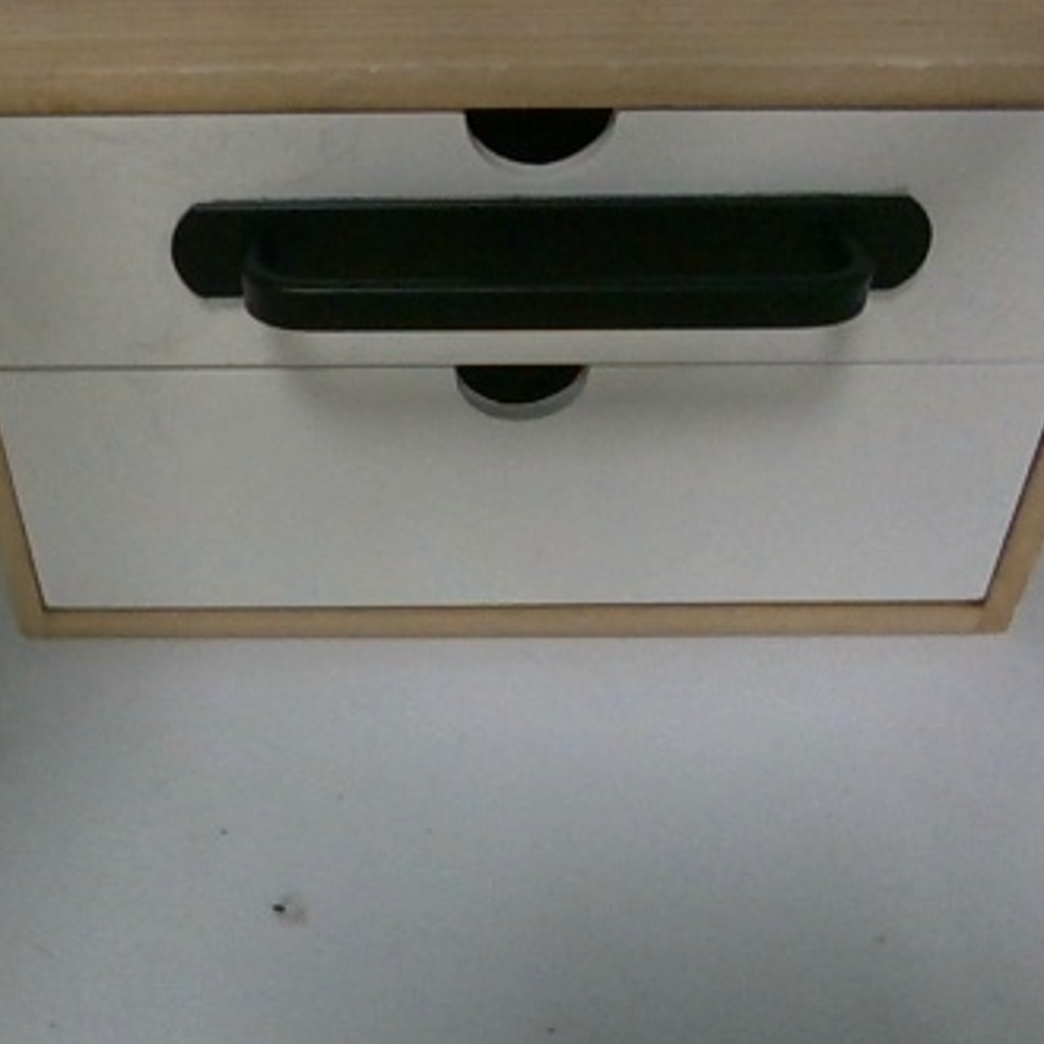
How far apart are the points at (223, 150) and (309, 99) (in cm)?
2.6
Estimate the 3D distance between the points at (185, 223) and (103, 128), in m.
0.03
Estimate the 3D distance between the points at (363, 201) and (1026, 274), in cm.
18.4
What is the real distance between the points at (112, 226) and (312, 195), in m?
0.05
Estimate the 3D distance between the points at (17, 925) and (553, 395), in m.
0.22
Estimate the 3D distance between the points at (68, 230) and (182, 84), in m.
0.05
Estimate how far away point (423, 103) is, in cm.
32.2
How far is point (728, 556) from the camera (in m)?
0.39
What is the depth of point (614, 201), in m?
0.32
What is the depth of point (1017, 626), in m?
0.43
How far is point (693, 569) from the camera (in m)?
0.38
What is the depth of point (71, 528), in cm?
40.1
